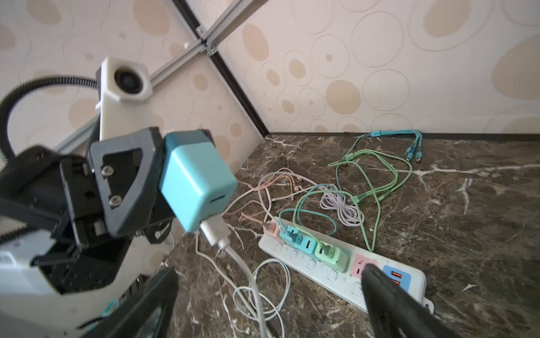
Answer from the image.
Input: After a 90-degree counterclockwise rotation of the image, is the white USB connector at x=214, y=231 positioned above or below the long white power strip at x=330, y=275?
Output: below
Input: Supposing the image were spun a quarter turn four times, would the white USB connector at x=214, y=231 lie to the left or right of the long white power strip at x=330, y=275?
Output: left
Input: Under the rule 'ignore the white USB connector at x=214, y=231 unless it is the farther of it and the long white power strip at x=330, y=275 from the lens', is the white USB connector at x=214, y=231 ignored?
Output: yes
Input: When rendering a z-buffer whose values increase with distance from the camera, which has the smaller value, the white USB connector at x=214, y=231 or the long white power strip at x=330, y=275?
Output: the white USB connector
